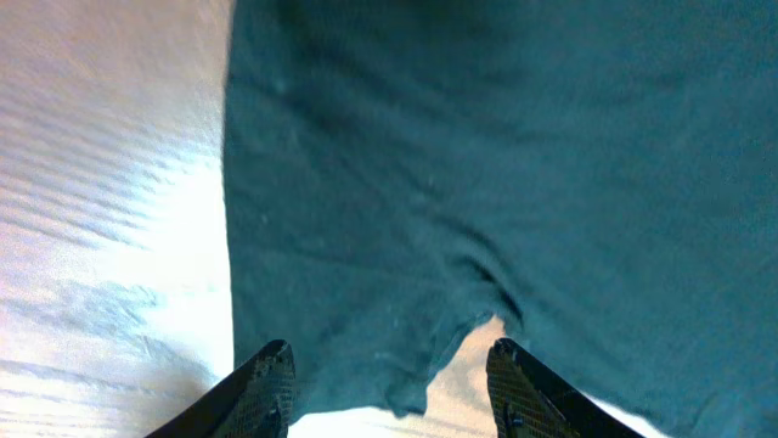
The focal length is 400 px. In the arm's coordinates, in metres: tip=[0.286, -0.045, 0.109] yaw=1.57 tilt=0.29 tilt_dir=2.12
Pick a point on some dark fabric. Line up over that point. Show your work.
Dark fabric: at (501, 157)
Spot straight below the gripper: (331, 214)
Offset right in the picture ≈ 0.095 m
Offset up in the picture ≈ 0.028 m
Picture right, in the arm's axes = (cos(yaw), sin(yaw)) = (cos(1.57), sin(1.57)) = (0.001, 1.000)
Picture up, in the arm's axes = (-sin(yaw), cos(yaw)) = (-1.000, 0.001)
Move = offset right × picture right + offset up × picture up = 0.095 × (0.001, 1.000) + 0.028 × (-1.000, 0.001) = (-0.028, 0.095) m
Goal = tip + move = (0.286, -0.045) + (-0.028, 0.095) = (0.258, 0.050) m
Distance to move = √((-0.028)² + 0.095²) = 0.099 m
Lined up already (within 0.02 m)? 0.099 ≥ 0.02, so no
